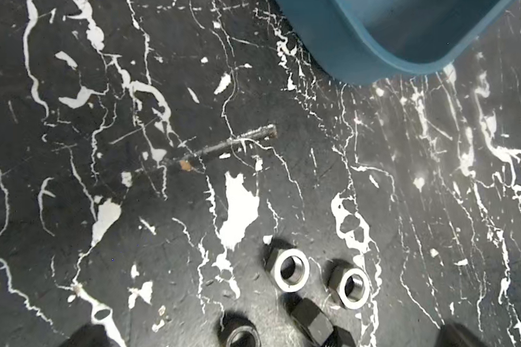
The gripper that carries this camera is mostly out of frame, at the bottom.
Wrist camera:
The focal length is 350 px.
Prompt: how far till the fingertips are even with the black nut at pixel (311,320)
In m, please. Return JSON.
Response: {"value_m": 0.072}

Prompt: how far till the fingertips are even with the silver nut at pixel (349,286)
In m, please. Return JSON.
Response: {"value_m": 0.106}

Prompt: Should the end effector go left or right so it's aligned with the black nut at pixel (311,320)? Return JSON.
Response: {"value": "right"}

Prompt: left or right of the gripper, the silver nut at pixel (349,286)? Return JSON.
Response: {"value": "right"}

